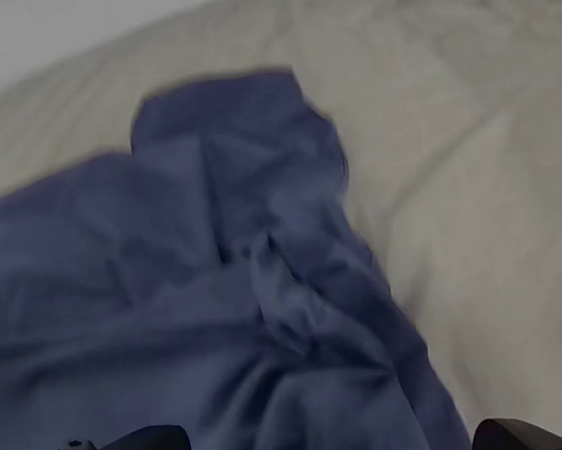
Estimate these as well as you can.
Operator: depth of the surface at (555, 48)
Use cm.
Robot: approximately 32.9 cm
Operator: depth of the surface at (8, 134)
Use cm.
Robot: approximately 52.8 cm
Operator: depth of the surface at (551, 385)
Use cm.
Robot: approximately 13.7 cm
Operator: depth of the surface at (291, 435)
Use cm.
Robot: approximately 16.0 cm
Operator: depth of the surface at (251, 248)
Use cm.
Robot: approximately 21.0 cm
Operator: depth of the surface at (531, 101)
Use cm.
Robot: approximately 27.1 cm
